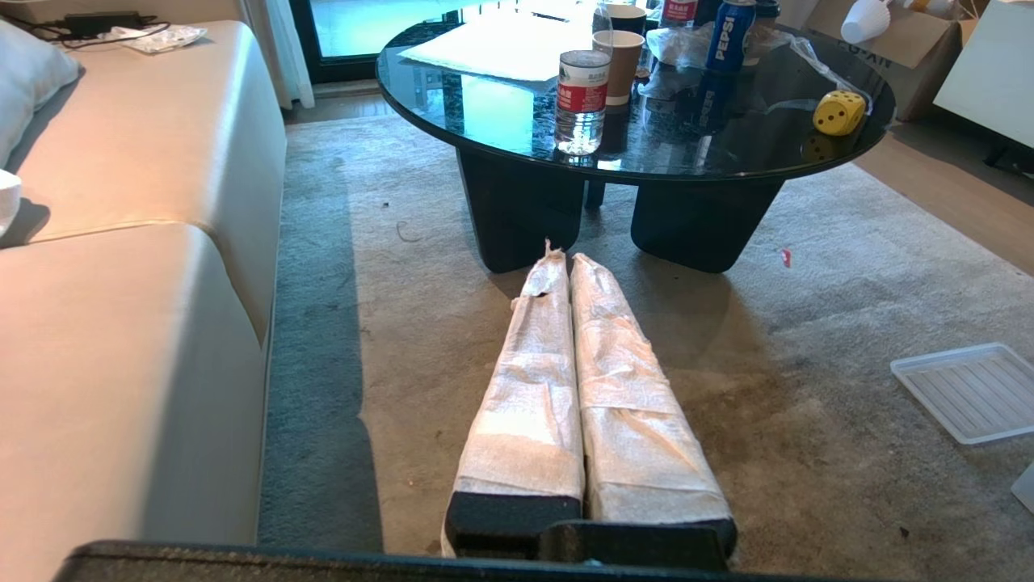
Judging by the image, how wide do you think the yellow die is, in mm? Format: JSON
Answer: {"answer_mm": 66}
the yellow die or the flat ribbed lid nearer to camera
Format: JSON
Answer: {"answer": "yellow die"}
